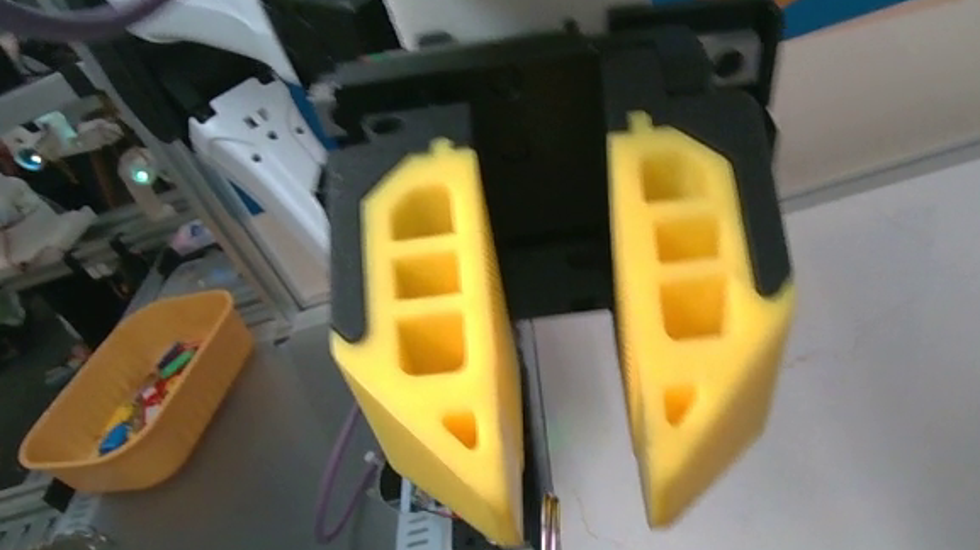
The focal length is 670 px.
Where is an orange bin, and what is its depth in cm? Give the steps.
Pixel: (58, 448)
Edges: (73, 486), (231, 298)
Span in pixels = √((231 − 73)² + (486 − 298)²) = 246 px
Physical span ≈ 24.4 cm
Depth = focal length × physical span ÷ span in pixels = 670 × 24.4 ÷ 246 = 66.5 cm
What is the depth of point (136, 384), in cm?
76.7
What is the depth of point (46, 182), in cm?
111.8
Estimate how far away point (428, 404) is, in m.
0.097
